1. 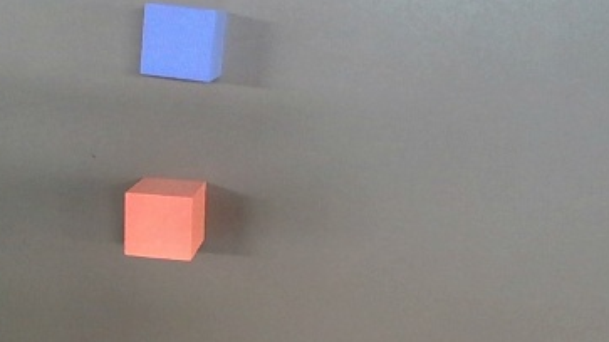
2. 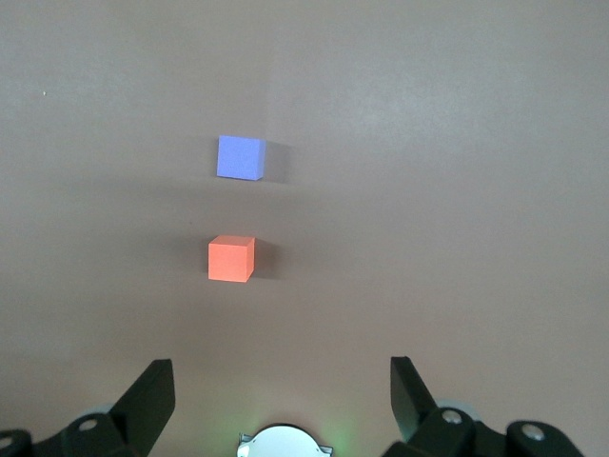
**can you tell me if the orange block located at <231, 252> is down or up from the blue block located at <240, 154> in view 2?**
down

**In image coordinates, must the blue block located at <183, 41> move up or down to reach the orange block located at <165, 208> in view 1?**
down

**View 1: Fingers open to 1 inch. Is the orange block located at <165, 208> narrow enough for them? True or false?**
False

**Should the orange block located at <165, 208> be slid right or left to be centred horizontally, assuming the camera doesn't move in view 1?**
right

